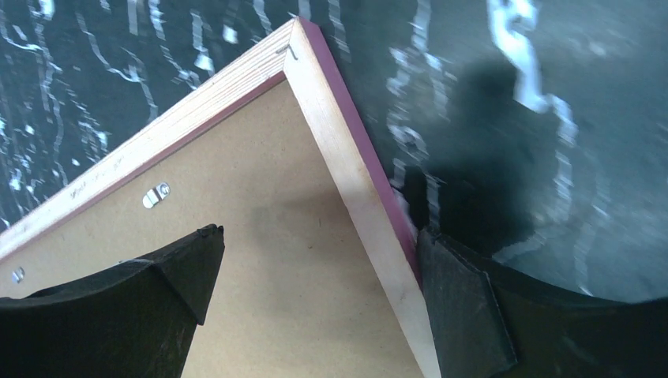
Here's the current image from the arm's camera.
If I'm looking through this camera, how far away is the point at (118, 34) in centimetres? Return JSON. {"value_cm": 19.1}
Range to the point at (412, 343) in centimetres? Return JSON. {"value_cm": 15.2}
Of the point at (93, 285) and the point at (16, 160), which one is farther from the camera? Return JSON. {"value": "point at (16, 160)"}
distance camera the point at (204, 61)
(Unit: centimetres) Return JSON. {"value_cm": 17.4}
please estimate depth for the point at (357, 225)
(Unit: centimetres) Return JSON. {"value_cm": 15.0}
Estimate the distance that separates the point at (636, 108) and the point at (204, 61). (Unit: centimetres) Return JSON. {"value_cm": 18.1}
From the camera, how far is the point at (636, 108) in centimetres? Return JSON. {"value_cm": 11.4}
If you measured straight from the point at (412, 343) to the point at (118, 34) with a ruler, what would you get in centimetres? Return JSON. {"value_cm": 22.5}
